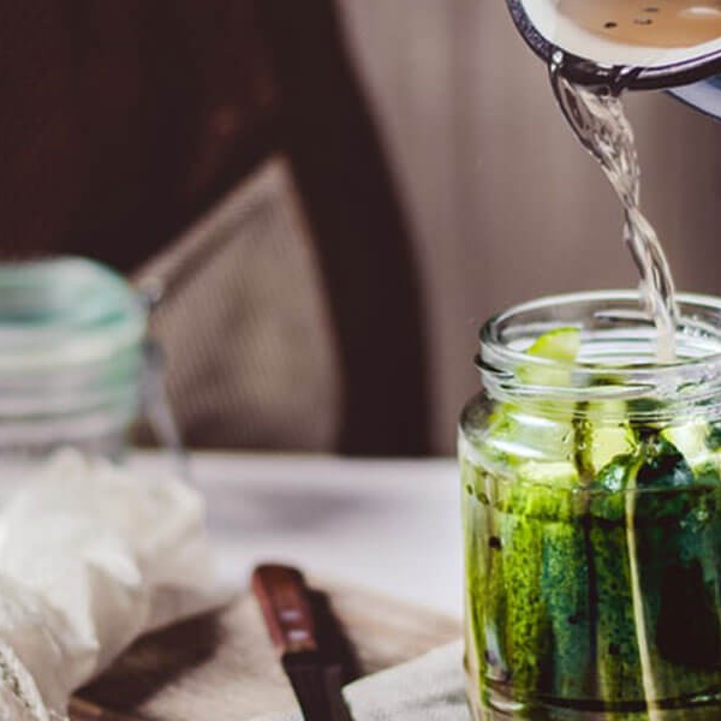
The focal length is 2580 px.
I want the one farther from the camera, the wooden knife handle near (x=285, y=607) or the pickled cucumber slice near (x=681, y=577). The wooden knife handle
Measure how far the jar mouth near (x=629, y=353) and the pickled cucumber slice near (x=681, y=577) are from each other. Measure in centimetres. 9.2 centimetres
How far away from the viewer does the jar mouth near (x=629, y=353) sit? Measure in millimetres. 776 millimetres
